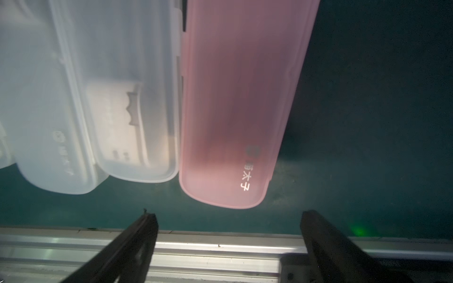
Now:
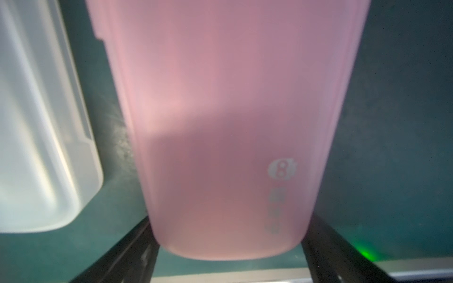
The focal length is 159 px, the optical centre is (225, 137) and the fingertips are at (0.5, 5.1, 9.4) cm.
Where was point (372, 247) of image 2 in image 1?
[365, 226]
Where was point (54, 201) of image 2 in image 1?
[168, 165]
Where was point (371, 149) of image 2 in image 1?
[348, 148]
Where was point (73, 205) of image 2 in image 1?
[176, 167]
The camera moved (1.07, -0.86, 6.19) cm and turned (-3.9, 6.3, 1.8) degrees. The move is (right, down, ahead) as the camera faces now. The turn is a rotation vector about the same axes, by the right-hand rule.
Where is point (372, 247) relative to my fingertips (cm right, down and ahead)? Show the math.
Match in image 1: (365, 226)
Lens distortion: small
Without the rotation = (365, 226) rotated by (3.9, -6.3, -1.8) degrees = (335, 202)
Disparity in y = 202 - 247 = -45 px
Pixels from centre = 202 - 137 = 65 px
Depth = (focal length * move down - pixels from centre * move ahead) / disparity = (159 * (-0.86) - 65 * 6.19) / (-45) = (-136.74 - 402.35) / (-45) = -539.09 / (-45) = 12.0 cm
Right of the camera: about 11.1 cm
Down from the camera: about 7.8 cm
From the fingertips = (right, down, depth) - fingertips = (11.1, 7.8, 12.0) - (0.5, 5.1, 9.4) = (10.6, 2.7, 2.6) cm
Would the fingertips close on that exact spot? no
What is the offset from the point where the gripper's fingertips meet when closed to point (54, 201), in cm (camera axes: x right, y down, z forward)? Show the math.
Match in image 1: (168, 165)
Lens distortion: small
Without the rotation = (168, 165) rotated by (3.9, -6.3, -1.8) degrees = (149, 157)
Disparity in x = 149 - 54 = 95 px
Pixels from centre = 149 - 225 = -76 px
Depth = (focal length * move right - pixels from centre * move ahead) / disparity = (159 * 1.07 - (-76) * 6.19) / 95 = (170.13 - (-470.44)) / 95 = 640.57 / 95 = 6.7 cm
Right of the camera: about -7.3 cm
Down from the camera: about 2.5 cm
From the fingertips = (right, down, depth) - fingertips = (-7.3, 2.5, 6.7) - (0.5, 5.1, 9.4) = (-7.8, -2.6, -2.7) cm
Would the fingertips close on that exact spot? no
